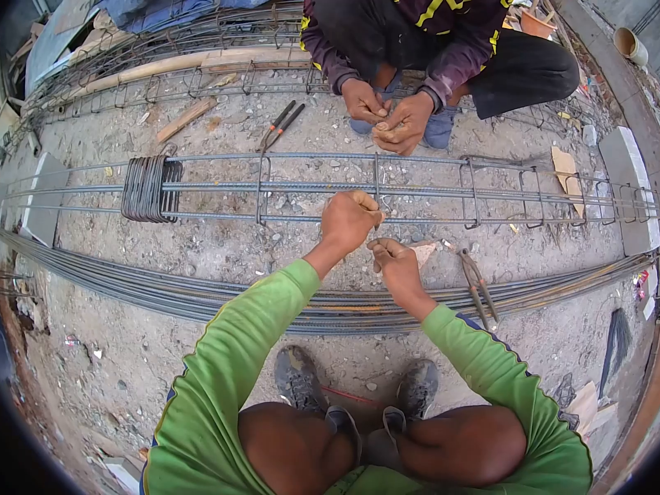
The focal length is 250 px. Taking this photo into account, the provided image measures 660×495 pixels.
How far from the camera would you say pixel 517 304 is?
1.916ft

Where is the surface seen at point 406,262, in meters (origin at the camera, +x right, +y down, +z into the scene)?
(0.129, 0.028, 0.419)

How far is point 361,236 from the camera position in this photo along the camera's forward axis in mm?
372

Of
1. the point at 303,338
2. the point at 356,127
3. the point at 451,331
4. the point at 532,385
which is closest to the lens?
the point at 532,385

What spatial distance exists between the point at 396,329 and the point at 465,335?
27.6 centimetres

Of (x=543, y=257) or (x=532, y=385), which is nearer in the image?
(x=532, y=385)

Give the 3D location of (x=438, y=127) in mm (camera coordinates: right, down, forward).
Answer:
(327, -354, 648)

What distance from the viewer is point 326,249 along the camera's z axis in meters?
0.363

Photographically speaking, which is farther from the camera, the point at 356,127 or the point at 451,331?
the point at 356,127

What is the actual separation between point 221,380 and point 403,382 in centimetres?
45.6

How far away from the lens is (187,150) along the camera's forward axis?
27.26 inches

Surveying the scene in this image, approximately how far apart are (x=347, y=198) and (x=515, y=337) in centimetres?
65.0

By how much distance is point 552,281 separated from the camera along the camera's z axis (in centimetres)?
57.2

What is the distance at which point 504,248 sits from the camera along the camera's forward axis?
2.027ft

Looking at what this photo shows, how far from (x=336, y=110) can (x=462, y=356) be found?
0.743 metres

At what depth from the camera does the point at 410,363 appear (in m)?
0.579

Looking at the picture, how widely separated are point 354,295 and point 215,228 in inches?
16.21

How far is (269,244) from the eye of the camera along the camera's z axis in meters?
0.643

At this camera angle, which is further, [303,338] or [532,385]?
[303,338]

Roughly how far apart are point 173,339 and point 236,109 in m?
0.738

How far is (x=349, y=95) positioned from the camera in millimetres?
438

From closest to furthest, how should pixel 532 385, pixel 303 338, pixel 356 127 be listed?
pixel 532 385 < pixel 303 338 < pixel 356 127

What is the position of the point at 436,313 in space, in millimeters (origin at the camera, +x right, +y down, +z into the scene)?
(171, 113, 381)
